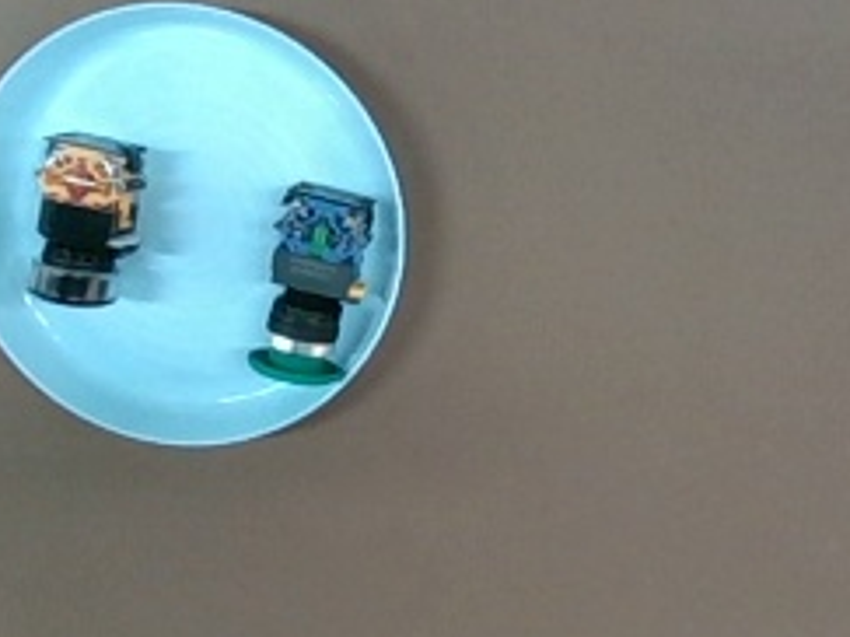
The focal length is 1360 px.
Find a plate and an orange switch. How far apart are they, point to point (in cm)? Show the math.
Plate: pixel (176, 82), depth ≈ 56.3 cm
Orange switch: pixel (82, 222), depth ≈ 55.0 cm
Difference in the image plane ≈ 6.8 cm
Depth difference = 56.3 - 55.0 = 1.3 cm
Distance = √(difference in the image plane² + depth difference²) = √(6.8² + 1.3²) = 6.9 cm
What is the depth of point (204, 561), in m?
0.61
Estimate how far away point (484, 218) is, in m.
0.57
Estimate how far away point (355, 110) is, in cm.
55.3
